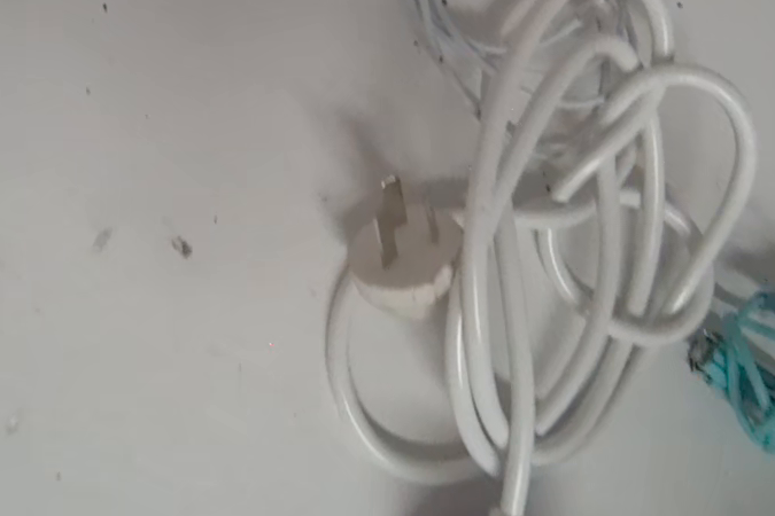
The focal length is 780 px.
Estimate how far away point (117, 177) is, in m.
0.228
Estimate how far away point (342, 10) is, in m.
0.263
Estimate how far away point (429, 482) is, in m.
0.256
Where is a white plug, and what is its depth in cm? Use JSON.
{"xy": [402, 257], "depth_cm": 23.7}
